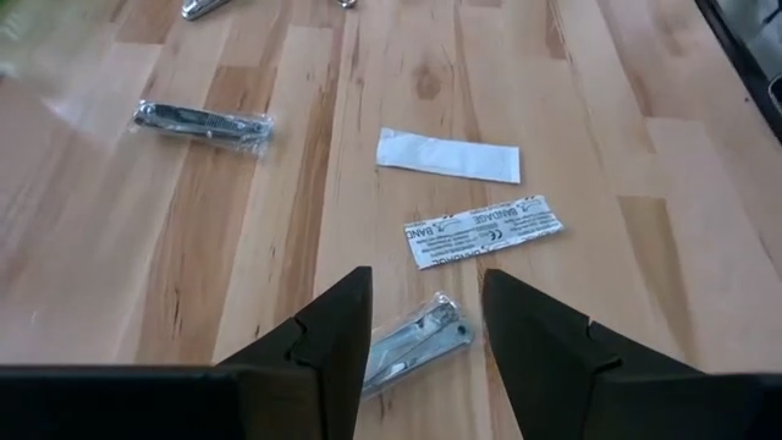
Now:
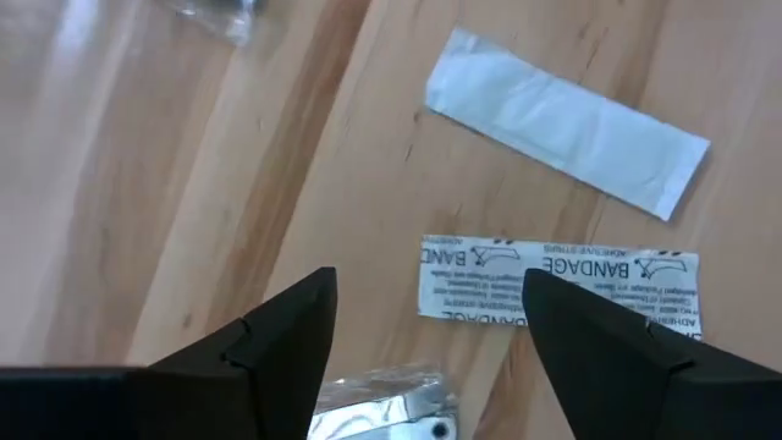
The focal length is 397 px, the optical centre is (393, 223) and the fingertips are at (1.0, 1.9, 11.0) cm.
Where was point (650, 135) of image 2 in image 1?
[492, 151]
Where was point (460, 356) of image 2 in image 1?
[452, 283]
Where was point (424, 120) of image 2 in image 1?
[381, 171]
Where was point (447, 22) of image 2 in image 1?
[377, 126]
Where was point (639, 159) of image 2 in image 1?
[493, 162]
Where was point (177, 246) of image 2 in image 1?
[239, 282]
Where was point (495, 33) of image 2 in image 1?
[402, 127]
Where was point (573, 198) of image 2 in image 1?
[472, 186]
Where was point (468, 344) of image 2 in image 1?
[454, 274]
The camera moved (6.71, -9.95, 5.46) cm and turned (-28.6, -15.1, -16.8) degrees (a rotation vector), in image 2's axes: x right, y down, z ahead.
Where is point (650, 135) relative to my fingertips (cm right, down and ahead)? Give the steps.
Same point in image 1: (492, 151)
Lens distortion: small
With the camera's turn undone = (492, 151) rotated by (28.6, 15.1, 16.8) degrees = (720, -54)
Shift in y = -54 - 135 = -189 px
Pixels from centre = -54 - 223 = -277 px
Depth = (focal length · move down - pixels from centre · move ahead) / shift = (397 · (-9.95) - (-277) · 5.46) / (-189) = (-3950.15 - (-1512.42)) / (-189) = -2437.73 / (-189) = 12.9 cm
Right of the camera ≈ 8.5 cm
Down from the camera ≈ -2.9 cm
From the fingertips = (right, down, depth) - fingertips = (8.5, -2.9, 12.9) - (1.0, 1.9, 11.0) = (7.5, -4.8, 1.9) cm
Would closing now pinch that exact spot? no
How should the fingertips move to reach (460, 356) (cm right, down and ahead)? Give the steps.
Same point in image 1: (452, 283)
Lens distortion: small
With the camera's turn undone = (452, 283) rotated by (28.6, 15.1, 16.8) degrees = (580, 111)
Shift in y = 111 - 356 = -245 px
Pixels from centre = 111 - 223 = -112 px
Depth = (focal length · move down - pixels from centre · move ahead) / shift = (397 · (-9.95) - (-112) · 5.46) / (-245) = (-3950.15 - (-611.52)) / (-245) = -3338.63 / (-245) = 13.6 cm
Right of the camera = (x - centre x) · depth / focal length = (460 - 393) · 13.6 / 397 = 2.3 cm
Down from the camera = (y - centre y) · depth / focal length = (356 - 223) · 13.6 / 397 = 4.6 cm
From the fingertips = (right, down, depth) - fingertips = (2.3, 4.6, 13.6) - (1.0, 1.9, 11.0) = (1.3, 2.7, 2.6) cm
Would closing now pinch that exact spot? no
